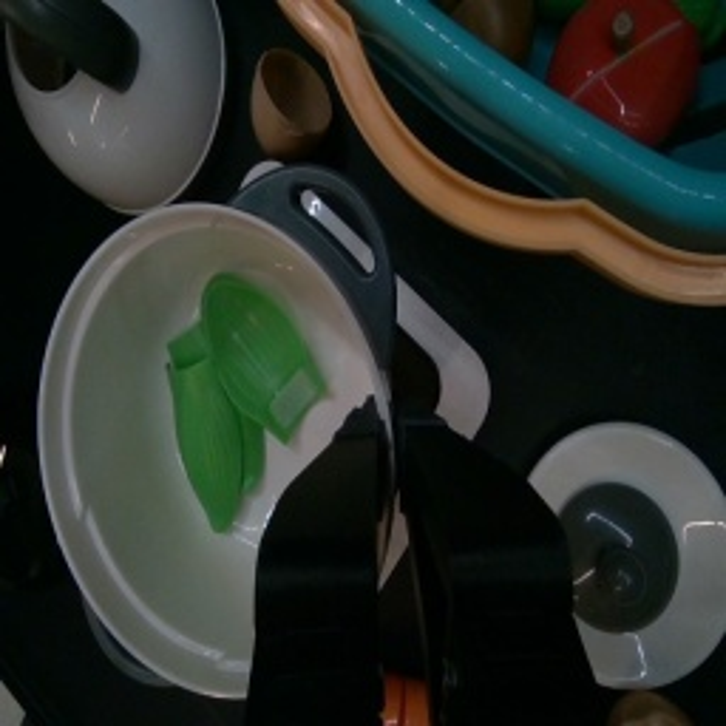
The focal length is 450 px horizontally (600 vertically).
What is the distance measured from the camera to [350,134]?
0.783 feet

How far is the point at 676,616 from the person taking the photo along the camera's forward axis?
208 millimetres

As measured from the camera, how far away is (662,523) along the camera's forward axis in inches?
8.23

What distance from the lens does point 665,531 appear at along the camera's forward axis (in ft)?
0.685

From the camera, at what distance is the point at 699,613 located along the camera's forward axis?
0.670 feet

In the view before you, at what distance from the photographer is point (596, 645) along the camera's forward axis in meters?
0.218

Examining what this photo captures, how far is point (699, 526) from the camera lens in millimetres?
204

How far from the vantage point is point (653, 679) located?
209 mm

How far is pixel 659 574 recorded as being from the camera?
0.209 metres
